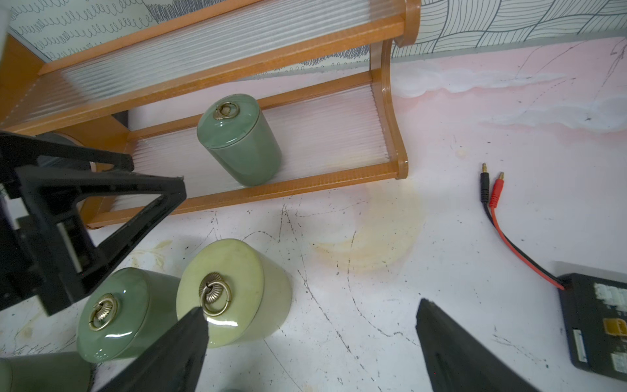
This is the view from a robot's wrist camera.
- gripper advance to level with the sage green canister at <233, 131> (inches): 7
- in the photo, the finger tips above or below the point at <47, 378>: above
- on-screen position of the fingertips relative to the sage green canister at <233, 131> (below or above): below
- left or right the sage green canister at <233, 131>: left
